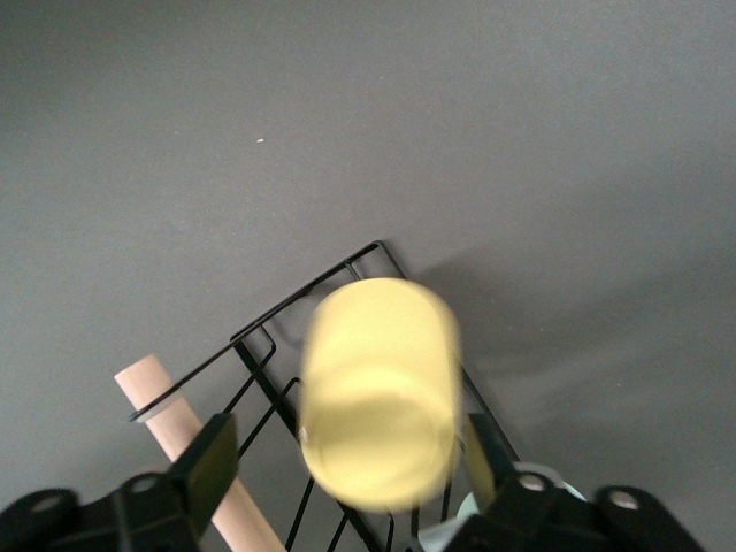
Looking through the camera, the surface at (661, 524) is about 9 centimetres away.
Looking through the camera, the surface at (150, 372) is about 15 centimetres away.
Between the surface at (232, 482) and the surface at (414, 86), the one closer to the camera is the surface at (232, 482).
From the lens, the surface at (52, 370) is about 36 centimetres away.
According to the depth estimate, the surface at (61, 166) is 33 centimetres from the camera.
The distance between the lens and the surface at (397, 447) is 16 centimetres.
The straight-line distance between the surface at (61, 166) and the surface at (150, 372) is 26 centimetres.
